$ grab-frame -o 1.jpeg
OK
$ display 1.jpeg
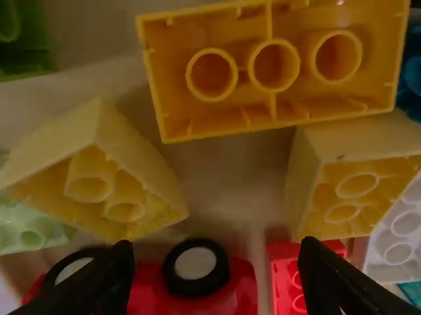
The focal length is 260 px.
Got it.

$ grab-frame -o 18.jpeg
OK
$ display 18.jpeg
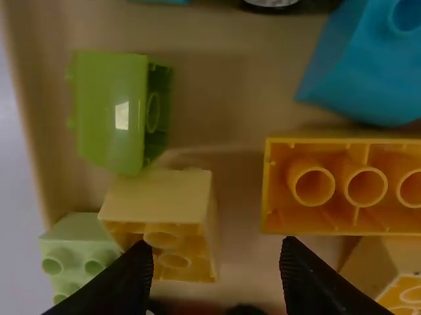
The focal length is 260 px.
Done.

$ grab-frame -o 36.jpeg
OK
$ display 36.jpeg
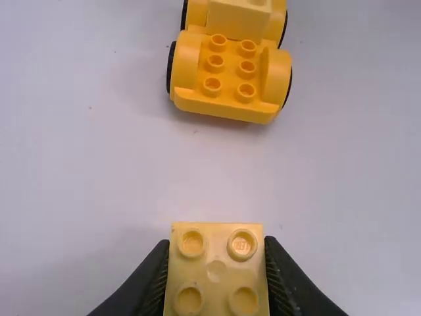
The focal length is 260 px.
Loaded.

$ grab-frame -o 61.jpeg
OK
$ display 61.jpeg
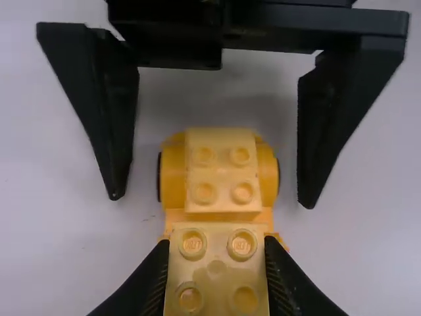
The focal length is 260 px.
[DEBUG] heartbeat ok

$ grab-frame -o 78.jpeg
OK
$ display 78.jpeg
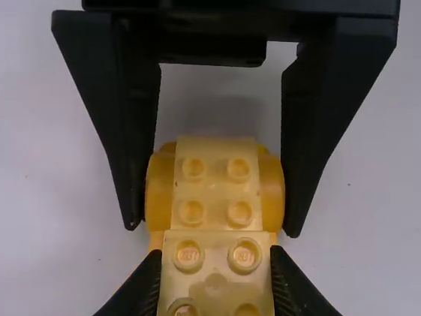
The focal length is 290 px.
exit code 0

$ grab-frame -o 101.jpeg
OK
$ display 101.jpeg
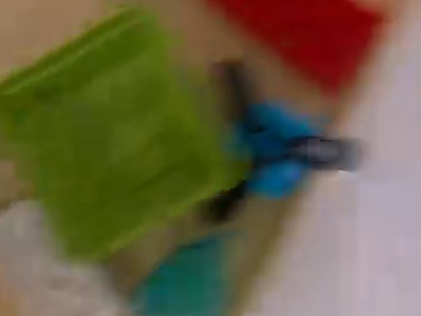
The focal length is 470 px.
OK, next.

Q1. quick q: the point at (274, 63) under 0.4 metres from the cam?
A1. Yes.

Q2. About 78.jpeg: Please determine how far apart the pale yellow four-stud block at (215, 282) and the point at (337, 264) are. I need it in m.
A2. 0.073

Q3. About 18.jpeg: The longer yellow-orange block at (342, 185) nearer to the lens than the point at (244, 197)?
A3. Yes.

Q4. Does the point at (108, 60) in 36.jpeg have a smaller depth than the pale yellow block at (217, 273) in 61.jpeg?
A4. No.

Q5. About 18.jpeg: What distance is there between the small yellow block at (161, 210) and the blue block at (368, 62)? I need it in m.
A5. 0.074

